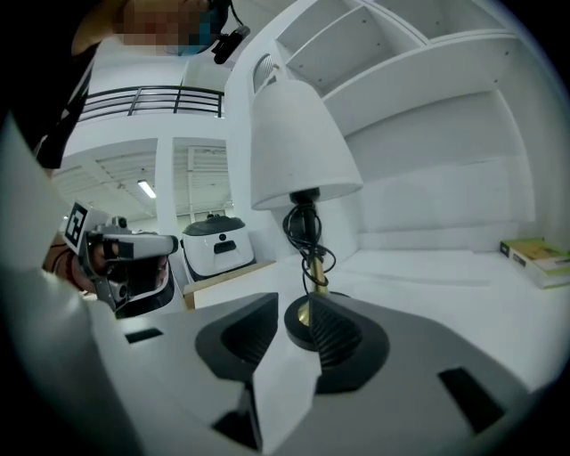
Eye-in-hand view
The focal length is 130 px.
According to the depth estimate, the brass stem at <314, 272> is 180 mm from the camera.
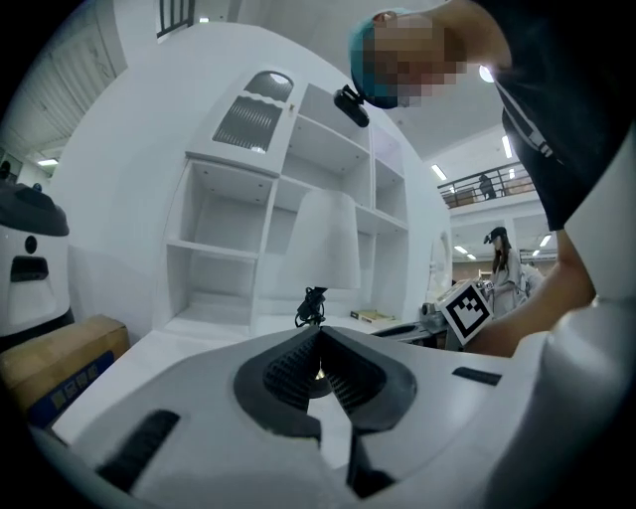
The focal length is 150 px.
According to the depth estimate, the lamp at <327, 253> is 229 mm from the camera.
